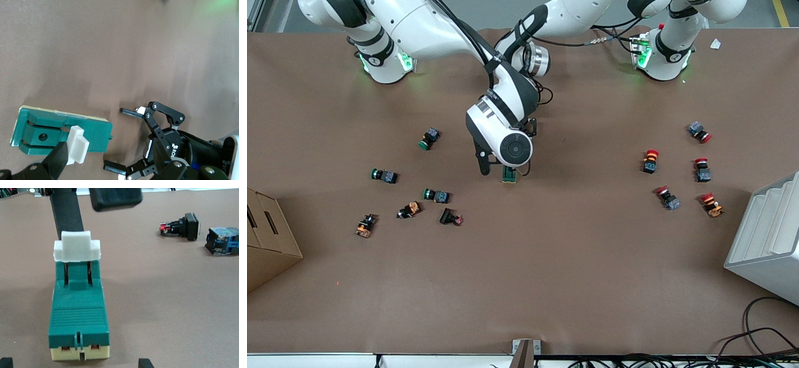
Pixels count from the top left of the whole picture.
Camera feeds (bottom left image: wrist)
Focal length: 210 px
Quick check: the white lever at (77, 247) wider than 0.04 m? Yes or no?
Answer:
no
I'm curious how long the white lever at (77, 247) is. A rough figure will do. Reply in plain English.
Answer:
It measures roughly 0.04 m.
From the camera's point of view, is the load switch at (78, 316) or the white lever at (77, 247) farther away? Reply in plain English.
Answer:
It's the white lever.
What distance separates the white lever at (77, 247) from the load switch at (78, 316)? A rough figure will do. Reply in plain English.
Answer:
Around 0.06 m, point to point.
